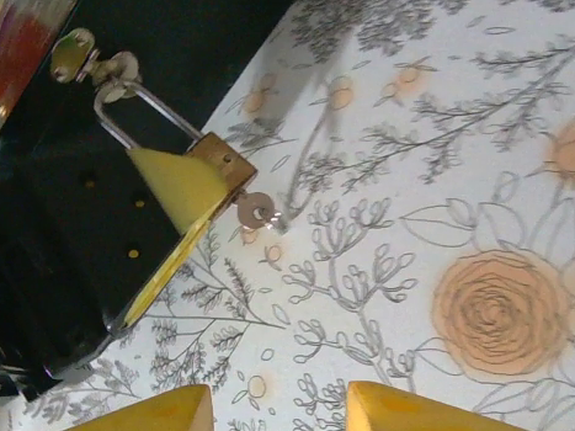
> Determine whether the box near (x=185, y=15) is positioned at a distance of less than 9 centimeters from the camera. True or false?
false
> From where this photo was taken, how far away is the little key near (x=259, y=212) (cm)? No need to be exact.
Somewhere near 20 centimeters.
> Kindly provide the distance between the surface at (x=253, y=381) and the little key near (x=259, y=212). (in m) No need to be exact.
Straight line: 0.07 meters.
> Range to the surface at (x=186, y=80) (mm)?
I'd estimate 225 millimeters.
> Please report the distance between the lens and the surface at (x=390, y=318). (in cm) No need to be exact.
Its depth is about 17 centimeters.
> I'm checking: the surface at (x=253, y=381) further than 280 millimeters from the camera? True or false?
false
